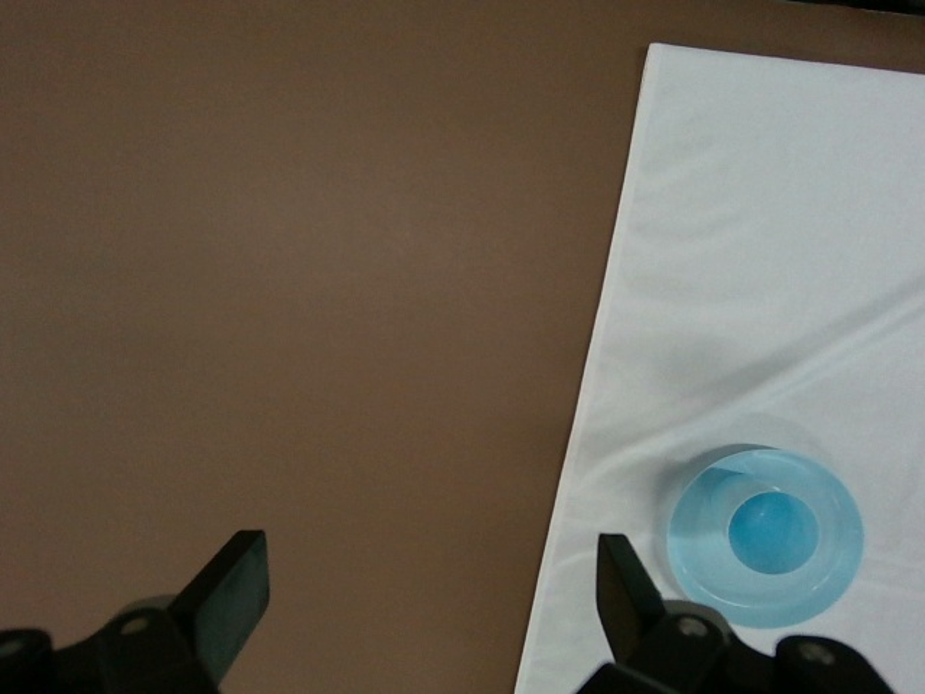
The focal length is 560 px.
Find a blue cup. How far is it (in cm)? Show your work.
Position in the image: (766, 531)
Opposite edges: (683, 492), (849, 584)
Span in the image = √((849 − 683)² + (584 − 492)²) = 190 px
Real span ≈ 18.8 cm
Depth = focal length × real span ÷ span in the image = 560 × 18.8 ÷ 190 = 55.4 cm
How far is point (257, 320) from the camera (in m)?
0.598
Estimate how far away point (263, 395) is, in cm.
60.6
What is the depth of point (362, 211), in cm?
57.5
